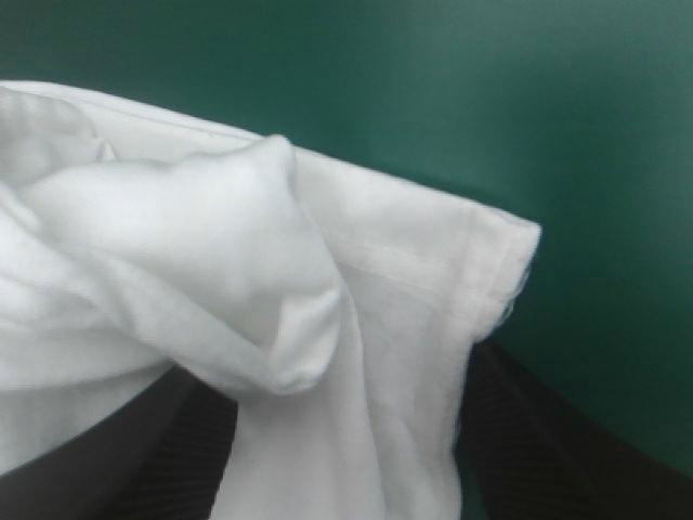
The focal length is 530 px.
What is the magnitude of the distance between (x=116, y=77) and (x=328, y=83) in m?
0.060

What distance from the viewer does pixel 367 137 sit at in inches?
4.67

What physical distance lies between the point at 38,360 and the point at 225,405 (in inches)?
1.75

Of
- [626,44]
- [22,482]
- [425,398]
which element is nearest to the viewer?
[22,482]

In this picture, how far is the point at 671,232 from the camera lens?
101 millimetres

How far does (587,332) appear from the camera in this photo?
0.362ft

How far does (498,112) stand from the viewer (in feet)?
0.352

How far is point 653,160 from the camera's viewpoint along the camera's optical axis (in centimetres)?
9.9

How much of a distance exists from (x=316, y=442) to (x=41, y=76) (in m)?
0.123

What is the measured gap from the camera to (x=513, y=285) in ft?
0.364

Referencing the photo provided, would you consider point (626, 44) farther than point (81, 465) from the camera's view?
Yes

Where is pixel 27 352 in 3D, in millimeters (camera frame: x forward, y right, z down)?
(119, -70, 26)

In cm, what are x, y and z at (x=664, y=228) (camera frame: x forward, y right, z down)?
(10.1, 6.0, -0.1)

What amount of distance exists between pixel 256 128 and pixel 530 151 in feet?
0.206

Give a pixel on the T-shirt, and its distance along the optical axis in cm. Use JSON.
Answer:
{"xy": [260, 271], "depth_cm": 11.6}

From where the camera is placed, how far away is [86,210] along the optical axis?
0.115 m

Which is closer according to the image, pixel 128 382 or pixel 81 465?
pixel 81 465

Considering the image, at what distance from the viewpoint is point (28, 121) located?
130 millimetres
